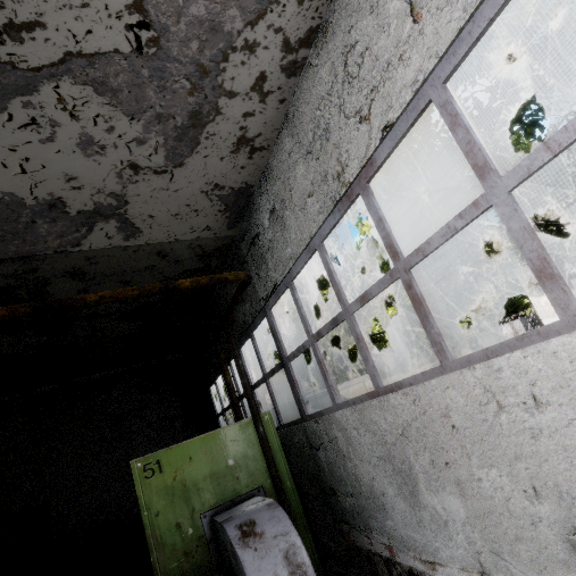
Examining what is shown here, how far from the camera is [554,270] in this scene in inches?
103

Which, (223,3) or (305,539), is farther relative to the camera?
(305,539)

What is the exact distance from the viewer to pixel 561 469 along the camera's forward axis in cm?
271

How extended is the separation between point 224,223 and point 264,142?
2.21 metres

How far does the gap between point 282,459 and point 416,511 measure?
2028 mm

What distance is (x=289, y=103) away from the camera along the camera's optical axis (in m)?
5.47

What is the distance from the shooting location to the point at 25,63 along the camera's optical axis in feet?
13.0

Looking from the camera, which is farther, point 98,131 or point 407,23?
point 98,131

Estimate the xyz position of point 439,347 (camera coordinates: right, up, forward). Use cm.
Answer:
(160, -63, 370)

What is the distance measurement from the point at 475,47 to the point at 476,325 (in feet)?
100.0

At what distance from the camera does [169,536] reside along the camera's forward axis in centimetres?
460

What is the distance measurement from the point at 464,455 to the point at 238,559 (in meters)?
2.58

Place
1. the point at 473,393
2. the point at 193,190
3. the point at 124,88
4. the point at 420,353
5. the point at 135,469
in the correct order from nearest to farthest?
the point at 473,393 < the point at 124,88 < the point at 135,469 < the point at 193,190 < the point at 420,353

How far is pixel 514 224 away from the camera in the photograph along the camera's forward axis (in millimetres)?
2822

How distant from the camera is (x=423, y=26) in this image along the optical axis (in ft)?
10.7

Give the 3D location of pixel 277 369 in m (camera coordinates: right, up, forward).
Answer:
(-0.20, -1.77, 7.72)

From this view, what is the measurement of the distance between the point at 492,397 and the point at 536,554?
1440 millimetres

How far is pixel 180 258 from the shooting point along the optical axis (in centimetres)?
846

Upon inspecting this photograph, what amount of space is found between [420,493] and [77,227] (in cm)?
661

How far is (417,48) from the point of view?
3348 millimetres

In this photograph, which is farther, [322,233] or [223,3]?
[322,233]

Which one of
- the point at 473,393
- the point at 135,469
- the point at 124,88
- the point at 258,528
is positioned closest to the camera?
the point at 473,393

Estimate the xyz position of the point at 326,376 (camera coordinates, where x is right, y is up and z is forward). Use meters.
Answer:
(0.65, -1.48, 5.91)
